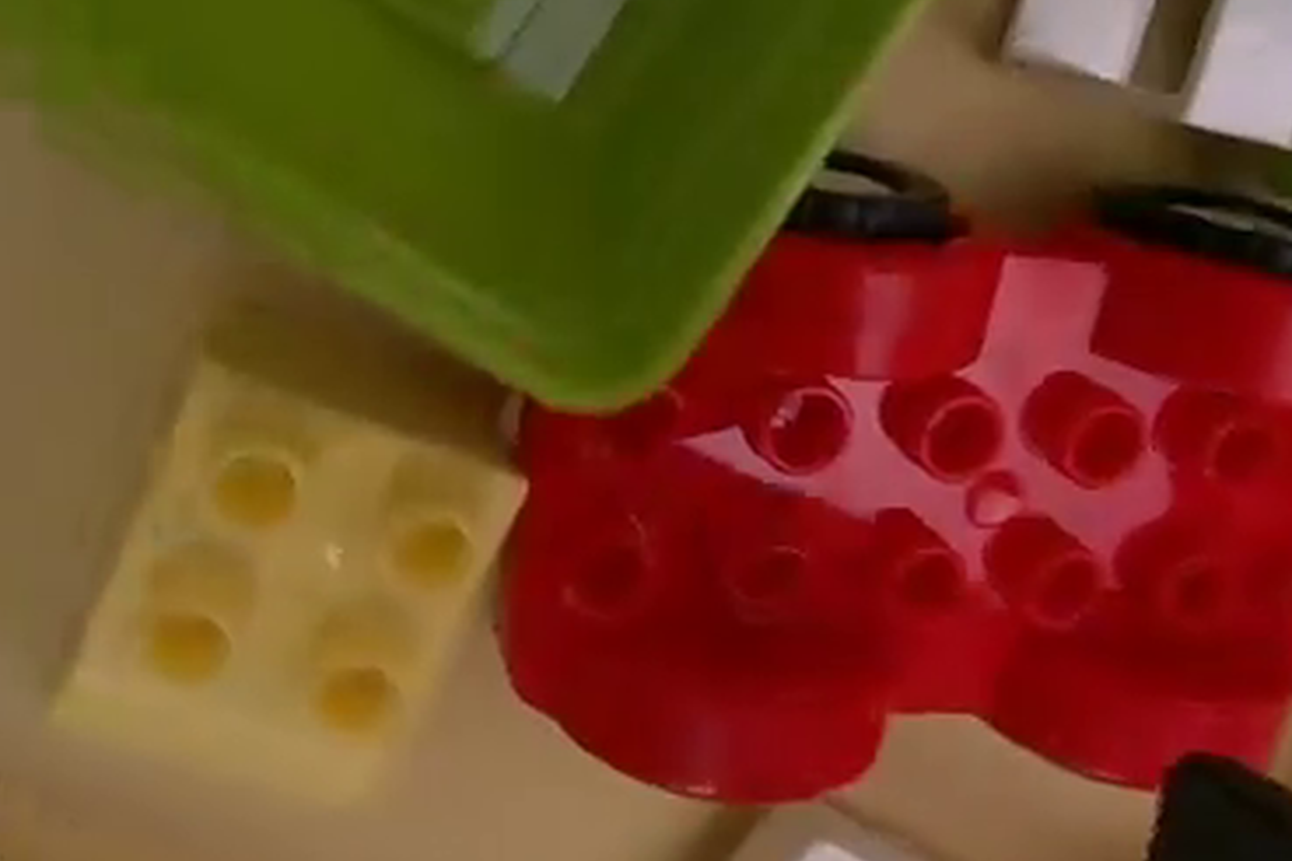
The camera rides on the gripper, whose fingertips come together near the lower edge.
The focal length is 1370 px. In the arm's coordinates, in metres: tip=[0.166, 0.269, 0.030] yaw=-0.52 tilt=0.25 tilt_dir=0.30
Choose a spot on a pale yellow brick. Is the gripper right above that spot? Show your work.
Pale yellow brick: at (299, 575)
Spot straight below the gripper: (494, 558)
Offset right in the picture ≈ -0.020 m
Offset up in the picture ≈ 0.000 m
Picture right, in the arm's axes = (cos(yaw), sin(yaw)) = (cos(-0.52), sin(-0.52)) = (0.868, -0.497)
Picture up, in the arm's axes = (-sin(yaw), cos(yaw)) = (0.497, 0.868)
Move = offset right × picture right + offset up × picture up = -0.020 × (0.868, -0.497) + 0.000 × (0.497, 0.868) = (-0.017, 0.010) m
New position = tip + move = (0.166, 0.269) + (-0.017, 0.010) = (0.149, 0.279) m
Length of the move = √((-0.017)² + 0.010²) = 0.01972 m
Lined up (within 0.02 m)? 0.01972 < 0.02, so yes
